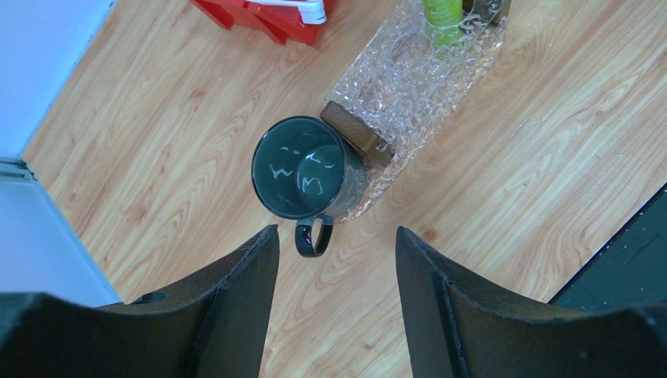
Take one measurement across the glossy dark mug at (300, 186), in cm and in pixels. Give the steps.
Physical size ≈ 8.9 cm
Endpoints: (270, 210), (352, 148)
Size in the image = √((352 − 270)² + (210 − 148)²) = 103 px
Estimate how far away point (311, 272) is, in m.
0.379
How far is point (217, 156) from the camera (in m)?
0.436
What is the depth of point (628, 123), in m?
0.292
